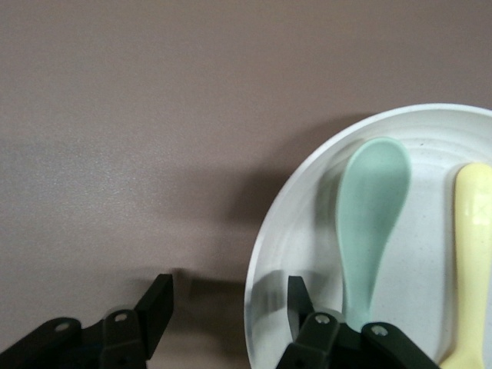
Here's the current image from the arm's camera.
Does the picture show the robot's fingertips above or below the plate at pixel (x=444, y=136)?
The robot's fingertips appear below the plate at pixel (x=444, y=136) in the picture.
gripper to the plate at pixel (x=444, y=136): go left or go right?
From what I can see, right.
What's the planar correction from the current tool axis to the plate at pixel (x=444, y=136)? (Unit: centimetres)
Move the gripper 11.9 cm to the right and 9.0 cm up.
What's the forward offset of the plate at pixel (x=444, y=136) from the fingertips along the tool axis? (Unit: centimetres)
Roughly 0.8 cm ahead of the tips.
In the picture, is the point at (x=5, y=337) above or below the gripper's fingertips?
In the picture, the point at (x=5, y=337) is below the gripper's fingertips.
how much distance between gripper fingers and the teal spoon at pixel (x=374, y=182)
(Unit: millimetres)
roughly 101 mm
